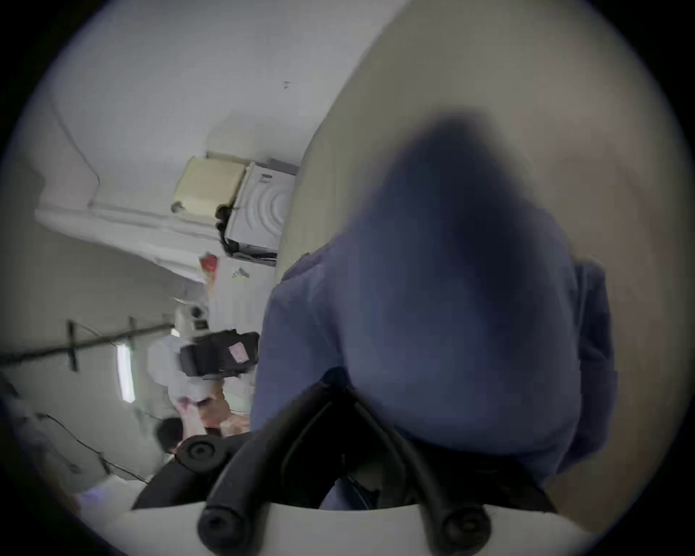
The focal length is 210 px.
**What depth would a depth sensor at the camera report for pixel (299, 147)? Reply in plain English.**
From the lens, pixel (299, 147) is about 113.8 cm away.

**What depth would a depth sensor at the camera report for pixel (315, 105)? Reply in plain English.**
From the lens, pixel (315, 105) is about 80.6 cm away.

**What depth would a depth sensor at the camera report for pixel (192, 161)? Reply in plain English.**
From the lens, pixel (192, 161) is about 103.4 cm away.

**What depth would a depth sensor at the camera report for pixel (226, 114)? Reply in plain English.**
From the lens, pixel (226, 114) is about 82.1 cm away.

**What depth would a depth sensor at the camera report for pixel (255, 226)? Reply in plain English.**
From the lens, pixel (255, 226) is about 111.0 cm away.

